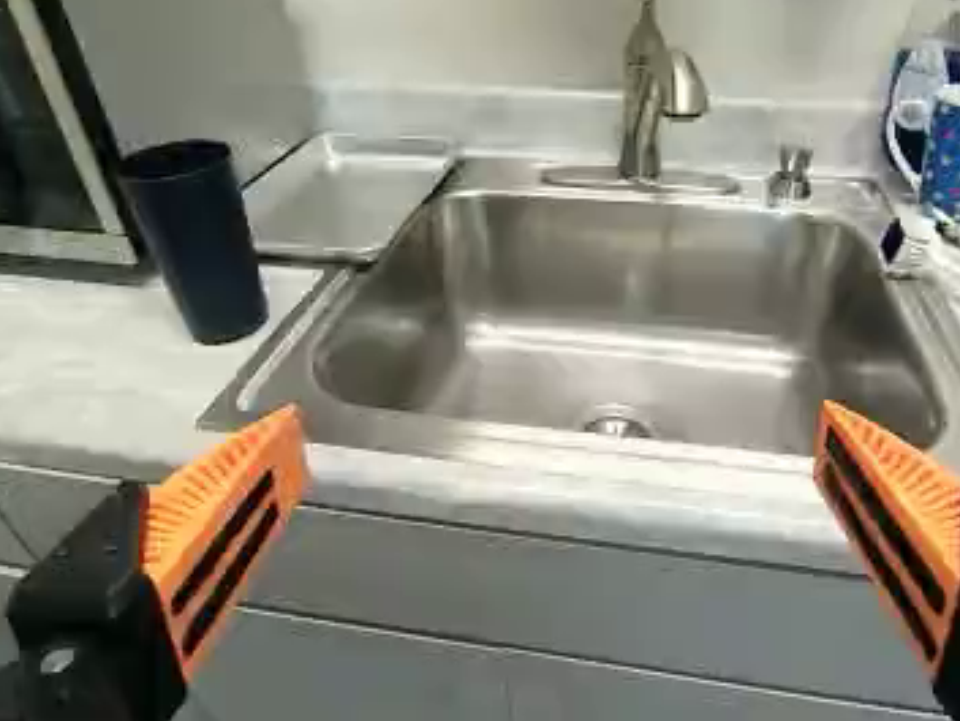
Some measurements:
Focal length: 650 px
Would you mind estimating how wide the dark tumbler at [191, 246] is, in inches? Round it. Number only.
3
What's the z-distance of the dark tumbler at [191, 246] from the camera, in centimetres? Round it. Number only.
51
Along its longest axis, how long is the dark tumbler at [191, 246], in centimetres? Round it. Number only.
17
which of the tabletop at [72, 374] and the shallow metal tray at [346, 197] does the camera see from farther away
shallow metal tray
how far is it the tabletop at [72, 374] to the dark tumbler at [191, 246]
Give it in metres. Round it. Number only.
0.16
